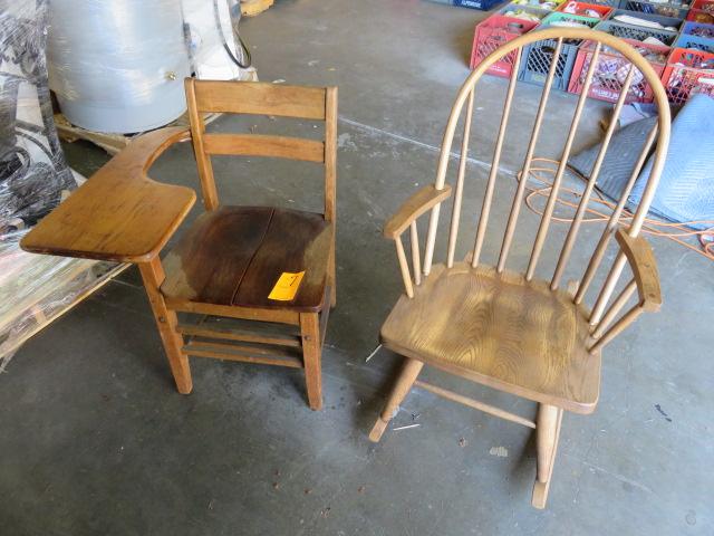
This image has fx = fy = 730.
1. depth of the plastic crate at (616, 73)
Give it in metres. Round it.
2.9 meters
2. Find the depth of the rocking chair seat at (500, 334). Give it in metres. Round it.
1.5 meters
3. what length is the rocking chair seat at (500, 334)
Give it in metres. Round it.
0.4 meters
